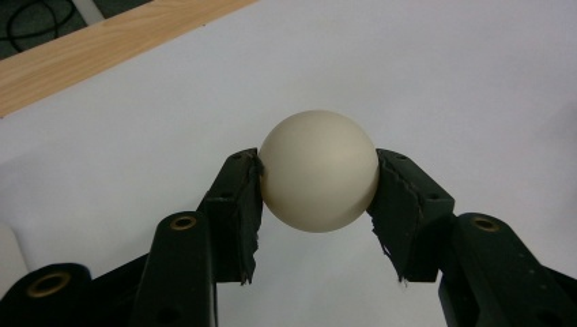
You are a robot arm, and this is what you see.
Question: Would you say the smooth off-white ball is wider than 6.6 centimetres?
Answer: Nope

